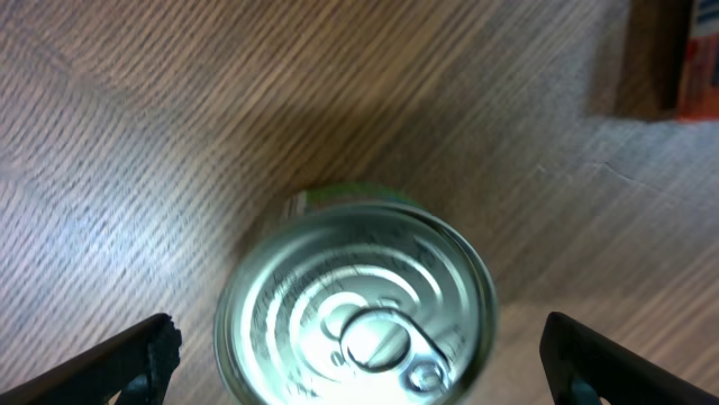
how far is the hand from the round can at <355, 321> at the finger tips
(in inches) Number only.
0.1
